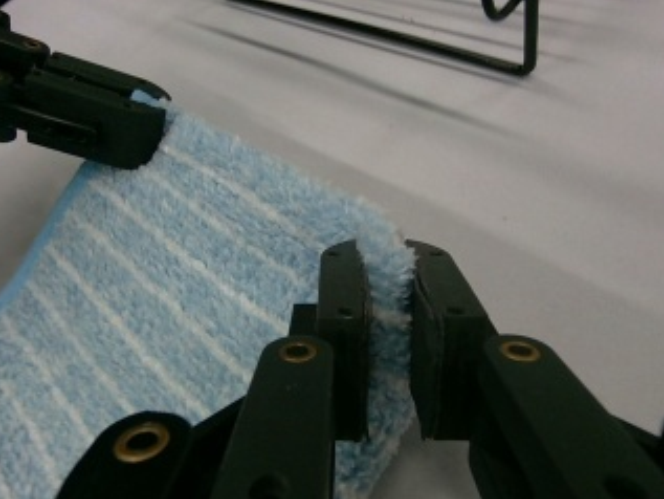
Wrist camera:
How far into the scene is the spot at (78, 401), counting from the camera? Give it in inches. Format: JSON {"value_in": 5.1}
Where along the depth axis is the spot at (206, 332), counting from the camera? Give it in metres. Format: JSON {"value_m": 0.129}
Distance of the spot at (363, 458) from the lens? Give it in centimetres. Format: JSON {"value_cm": 8.9}
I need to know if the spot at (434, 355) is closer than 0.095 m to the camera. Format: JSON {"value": true}
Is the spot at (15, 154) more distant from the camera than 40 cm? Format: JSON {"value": false}
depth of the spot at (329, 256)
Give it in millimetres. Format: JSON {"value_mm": 100}
